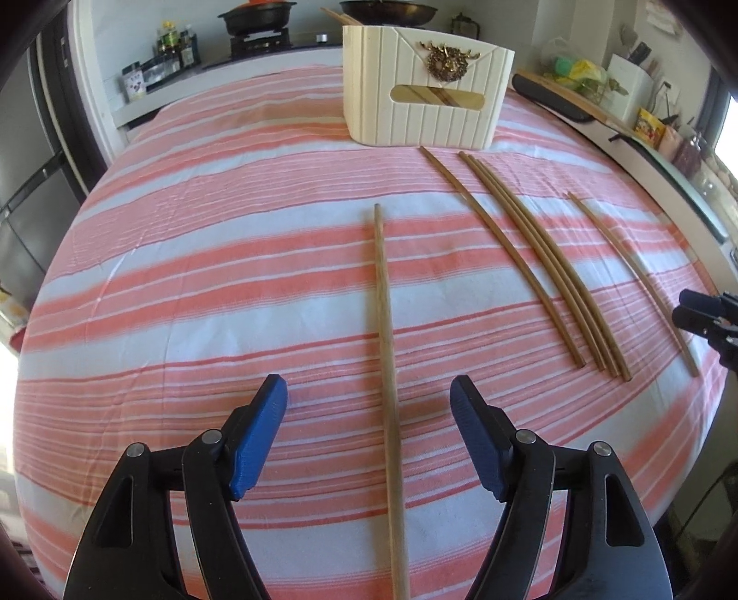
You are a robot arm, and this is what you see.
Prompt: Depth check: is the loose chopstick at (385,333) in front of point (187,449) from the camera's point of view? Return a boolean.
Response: false

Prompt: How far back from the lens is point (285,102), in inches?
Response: The depth is 12.9 in.

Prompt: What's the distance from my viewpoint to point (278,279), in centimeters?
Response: Looks like 15.4 cm.

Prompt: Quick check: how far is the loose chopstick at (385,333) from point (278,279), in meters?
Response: Straight line: 0.067 m.

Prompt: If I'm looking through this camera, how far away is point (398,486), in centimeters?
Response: Around 9.9 cm.

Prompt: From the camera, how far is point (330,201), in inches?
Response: Maybe 7.6 in.

